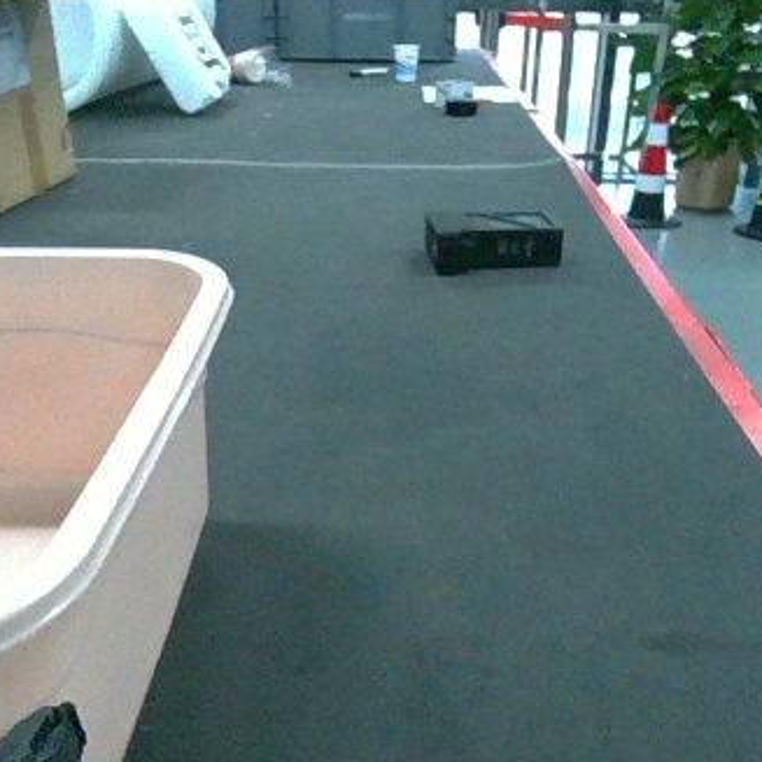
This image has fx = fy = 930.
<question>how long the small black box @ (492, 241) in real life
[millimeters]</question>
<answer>148 mm.</answer>
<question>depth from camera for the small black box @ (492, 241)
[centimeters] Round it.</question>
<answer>97 cm.</answer>
